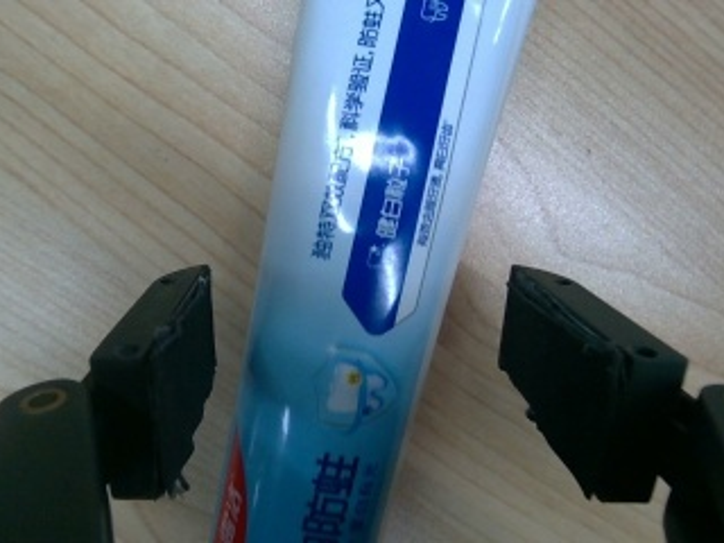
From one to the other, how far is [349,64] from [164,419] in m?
0.067

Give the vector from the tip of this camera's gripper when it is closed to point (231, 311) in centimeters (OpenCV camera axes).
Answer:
(-3.1, 0.2, 1.0)

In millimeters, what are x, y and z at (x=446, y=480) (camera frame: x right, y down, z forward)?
(22, 55, 131)

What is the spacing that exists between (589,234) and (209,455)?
0.112 meters

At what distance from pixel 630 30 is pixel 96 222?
5.32 inches

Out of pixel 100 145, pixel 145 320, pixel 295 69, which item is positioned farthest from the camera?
pixel 100 145

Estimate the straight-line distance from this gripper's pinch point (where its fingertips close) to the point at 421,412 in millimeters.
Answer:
36

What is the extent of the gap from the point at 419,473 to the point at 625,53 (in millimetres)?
114

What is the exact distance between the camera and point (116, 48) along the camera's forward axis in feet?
0.373

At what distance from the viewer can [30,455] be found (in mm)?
51

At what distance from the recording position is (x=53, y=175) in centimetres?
11.7

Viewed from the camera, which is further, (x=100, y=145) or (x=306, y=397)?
(x=100, y=145)

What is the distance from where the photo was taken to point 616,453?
0.072m

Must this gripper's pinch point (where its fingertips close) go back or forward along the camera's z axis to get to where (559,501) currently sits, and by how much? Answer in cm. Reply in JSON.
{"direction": "forward", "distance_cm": 2.0}

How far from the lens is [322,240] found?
0.091 m

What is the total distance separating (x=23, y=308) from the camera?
0.121 m

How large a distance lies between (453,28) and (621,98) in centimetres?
5.5

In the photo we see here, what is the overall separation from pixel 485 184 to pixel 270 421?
7.4 centimetres

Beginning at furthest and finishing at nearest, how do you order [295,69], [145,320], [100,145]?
[100,145]
[295,69]
[145,320]

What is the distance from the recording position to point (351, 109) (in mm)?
88

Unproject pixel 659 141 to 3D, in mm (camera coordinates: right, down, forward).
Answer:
(69, -30, 121)

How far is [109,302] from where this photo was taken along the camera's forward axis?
0.122m

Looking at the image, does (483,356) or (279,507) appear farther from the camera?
(483,356)

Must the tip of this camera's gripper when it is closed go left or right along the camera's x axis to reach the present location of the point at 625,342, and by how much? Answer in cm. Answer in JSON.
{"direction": "right", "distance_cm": 3.9}

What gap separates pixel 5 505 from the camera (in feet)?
0.147

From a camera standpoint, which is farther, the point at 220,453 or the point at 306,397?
the point at 220,453

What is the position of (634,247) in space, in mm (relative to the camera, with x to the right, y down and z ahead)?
(65, -6, 124)
